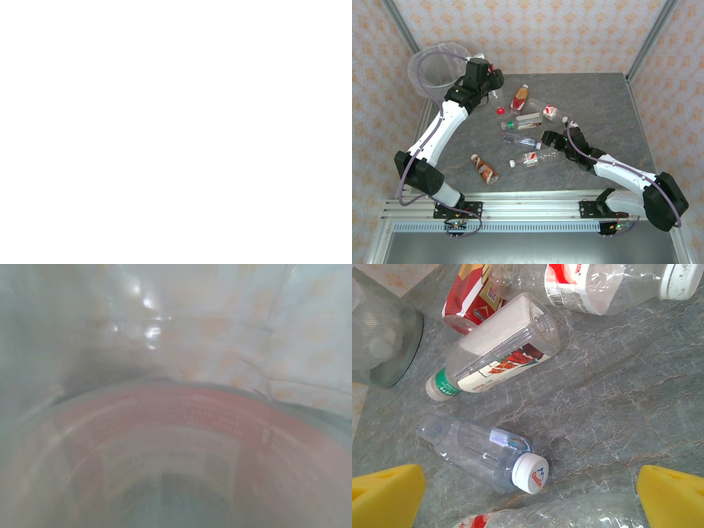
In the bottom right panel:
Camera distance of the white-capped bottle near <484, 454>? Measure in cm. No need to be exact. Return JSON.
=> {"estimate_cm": 20}
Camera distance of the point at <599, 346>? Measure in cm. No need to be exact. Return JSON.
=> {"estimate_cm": 22}
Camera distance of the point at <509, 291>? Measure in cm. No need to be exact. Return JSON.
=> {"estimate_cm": 26}
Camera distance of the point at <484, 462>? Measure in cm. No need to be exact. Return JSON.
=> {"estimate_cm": 19}
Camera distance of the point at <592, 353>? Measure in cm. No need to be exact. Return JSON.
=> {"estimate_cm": 22}
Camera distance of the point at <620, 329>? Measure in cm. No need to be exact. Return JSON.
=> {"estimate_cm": 21}
